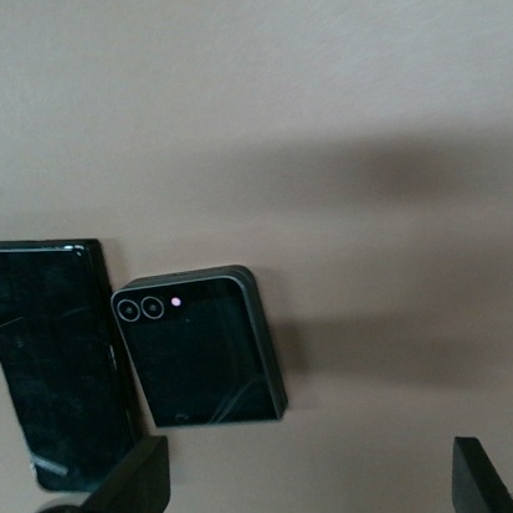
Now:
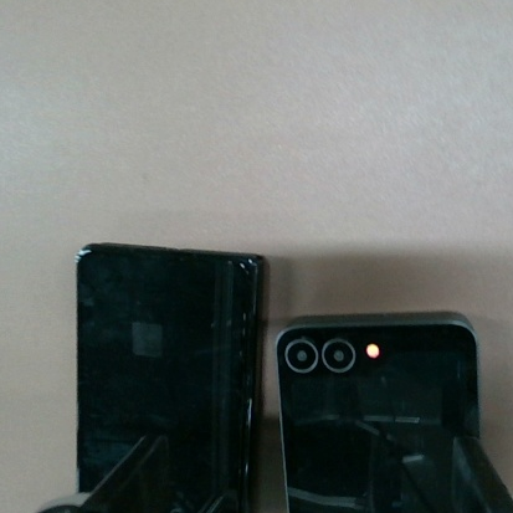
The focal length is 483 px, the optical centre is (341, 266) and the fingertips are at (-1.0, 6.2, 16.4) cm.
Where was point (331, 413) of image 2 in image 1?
[160, 346]
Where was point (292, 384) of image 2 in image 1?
[129, 329]
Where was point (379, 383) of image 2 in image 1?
[186, 324]
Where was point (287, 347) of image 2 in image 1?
[118, 305]
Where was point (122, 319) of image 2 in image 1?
[7, 297]
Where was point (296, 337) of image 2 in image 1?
[122, 297]
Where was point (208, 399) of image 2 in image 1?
[79, 345]
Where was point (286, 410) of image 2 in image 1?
[130, 347]
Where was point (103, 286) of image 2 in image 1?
out of view
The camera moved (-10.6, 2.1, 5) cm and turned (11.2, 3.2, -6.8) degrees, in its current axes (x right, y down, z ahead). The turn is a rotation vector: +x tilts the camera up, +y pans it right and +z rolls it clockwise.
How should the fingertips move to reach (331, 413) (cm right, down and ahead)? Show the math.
Match in image 1: (160, 346)
Lens distortion: small
Corrected for the turn = (160, 346) rotated by (-11.2, -3.2, 6.8) degrees = (104, 425)
Parallax in x = 104 - 331 = -227 px
Pixels from centre = 104 - 341 = -237 px
Depth = (focal length · move right - pixels from centre · move ahead) / parallax = (483 · (-10.6) - (-237) · 5) / (-227) = (-5119.8 - (-1185)) / (-227) = -3934.8 / (-227) = 17.3 cm
Right of the camera = (x - centre x) · depth / focal length = (331 - 341) · 17.3 / 483 = -0.4 cm
Down from the camera = (y - centre y) · depth / focal length = (413 - 266) · 17.3 / 483 = 5.3 cm
Offset = (right, down, depth) - fingertips = (-0.4, 5.3, 17.3) - (-1.0, 6.2, 16.4) = (0.6, -0.9, 0.9) cm
Would closing now pinch that exact spot? maybe
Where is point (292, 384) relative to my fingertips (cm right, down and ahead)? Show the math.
Match in image 1: (129, 329)
Lens distortion: small
Corrected for the turn = (129, 329) rotated by (-11.2, -3.2, 6.8) degrees = (74, 402)
Parallax in x = 74 - 292 = -218 px
Pixels from centre = 74 - 341 = -267 px
Depth = (focal length · move right - pixels from centre · move ahead) / parallax = (483 · (-10.6) - (-267) · 5) / (-218) = (-5119.8 - (-1335)) / (-218) = -3784.8 / (-218) = 17.4 cm
Right of the camera = (x - centre x) · depth / focal length = (292 - 341) · 17.4 / 483 = -1.8 cm
Down from the camera = (y - centre y) · depth / focal length = (384 - 266) · 17.4 / 483 = 4.3 cm
Offset = (right, down, depth) - fingertips = (-1.8, 4.3, 17.4) - (-1.0, 6.2, 16.4) = (-0.8, -1.9, 1.0) cm
Would closing now pinch that exact spot? no
